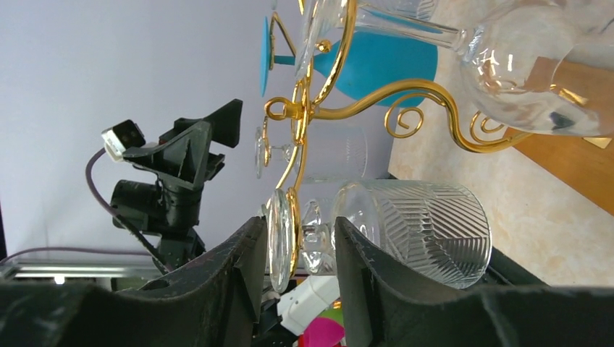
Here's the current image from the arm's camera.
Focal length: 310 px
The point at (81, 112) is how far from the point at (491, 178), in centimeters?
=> 83.6
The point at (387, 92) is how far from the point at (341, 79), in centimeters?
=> 8.6
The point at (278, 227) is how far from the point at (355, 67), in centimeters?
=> 20.2
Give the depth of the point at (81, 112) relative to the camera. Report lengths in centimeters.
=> 70.3
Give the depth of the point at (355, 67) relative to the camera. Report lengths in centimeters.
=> 30.7
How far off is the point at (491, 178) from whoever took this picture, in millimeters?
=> 461
